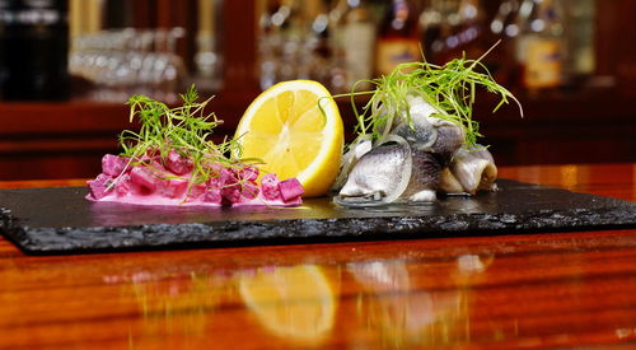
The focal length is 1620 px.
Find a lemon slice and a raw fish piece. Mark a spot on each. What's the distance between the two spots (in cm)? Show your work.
Lemon slice: at (294, 134), depth ≈ 94.0 cm
Raw fish piece: at (379, 175), depth ≈ 86.9 cm
Gap across the image ≈ 5.3 cm
Depth gap = 94.0 - 86.9 = 7.1 cm
Distance = sqrt(gap across the image^2 + depth gap^2) = sqrt(5.3^2 + 7.1^2) = 8.9 cm
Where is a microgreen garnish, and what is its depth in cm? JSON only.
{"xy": [433, 91], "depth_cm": 93.9}
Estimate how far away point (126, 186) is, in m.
0.865
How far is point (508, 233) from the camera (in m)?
0.827
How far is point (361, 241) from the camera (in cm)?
79.9
